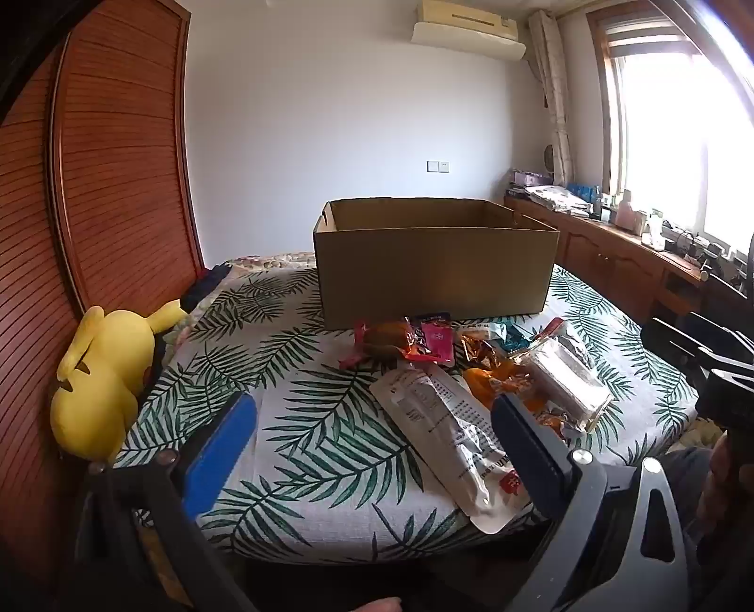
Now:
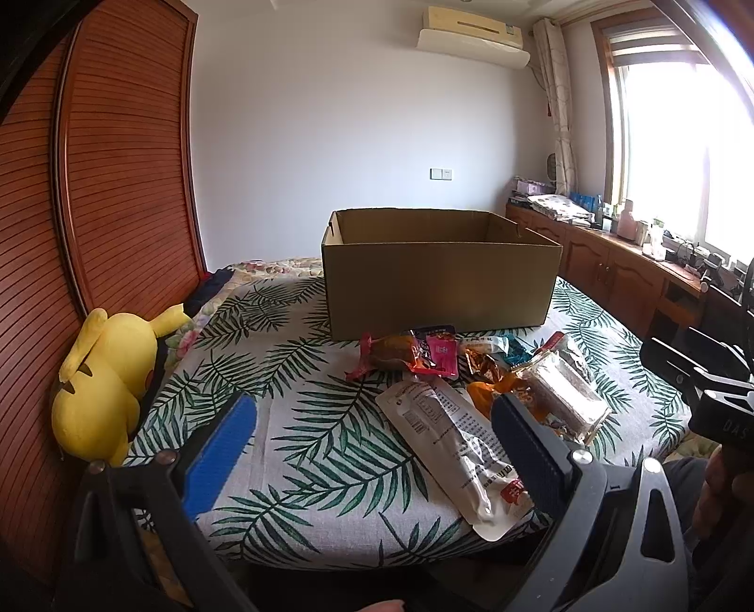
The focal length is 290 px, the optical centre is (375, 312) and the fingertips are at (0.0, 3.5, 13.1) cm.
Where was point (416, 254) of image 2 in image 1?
[409, 240]
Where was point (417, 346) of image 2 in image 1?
[411, 333]
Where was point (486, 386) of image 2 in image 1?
[483, 373]
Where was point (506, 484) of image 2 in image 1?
[505, 474]
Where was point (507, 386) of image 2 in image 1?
[505, 372]
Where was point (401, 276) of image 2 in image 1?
[395, 262]
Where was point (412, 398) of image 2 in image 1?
[407, 386]
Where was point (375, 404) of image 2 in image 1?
[369, 392]
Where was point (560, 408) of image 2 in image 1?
[560, 394]
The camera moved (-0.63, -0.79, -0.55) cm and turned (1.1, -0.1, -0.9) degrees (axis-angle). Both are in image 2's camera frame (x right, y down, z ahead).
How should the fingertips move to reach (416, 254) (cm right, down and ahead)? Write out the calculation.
Same point in image 1: (409, 240)
Lens distortion: small
Without the rotation = (409, 240) rotated by (-1.1, 0.1, 0.9) degrees = (410, 246)
Shift in y = 246 - 254 = -8 px, too small to triangulate
Depth ~ 30.2 cm
Right of the camera = (x - centre x) * depth / focal length = (416 - 375) * 30.2 / 290 = 4.3 cm
Down from the camera = (y - centre y) * depth / focal length = (254 - 312) * 30.2 / 290 = -6.0 cm
Offset = (right, down, depth) - fingertips = (4.3, -6.0, 30.2) - (0.0, 3.5, 13.1) = (4.3, -9.5, 17.1) cm
If I closed now, would that point be between the fingertips? no
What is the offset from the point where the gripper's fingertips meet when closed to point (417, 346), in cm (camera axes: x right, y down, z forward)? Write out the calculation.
Same point in image 1: (411, 333)
Lens distortion: small
Without the rotation = (411, 333) rotated by (-1.1, 0.1, 0.9) degrees = (411, 339)
Shift in y = 339 - 346 = -7 px, too small to triangulate
Depth ~ 28.1 cm
Right of the camera = (x - centre x) * depth / focal length = (417 - 375) * 28.1 / 290 = 4.1 cm
Down from the camera = (y - centre y) * depth / focal length = (346 - 312) * 28.1 / 290 = 3.3 cm
Offset = (right, down, depth) - fingertips = (4.1, 3.3, 28.1) - (0.0, 3.5, 13.1) = (4.1, -0.2, 15.0) cm
If I closed now, would that point be between the fingertips? no
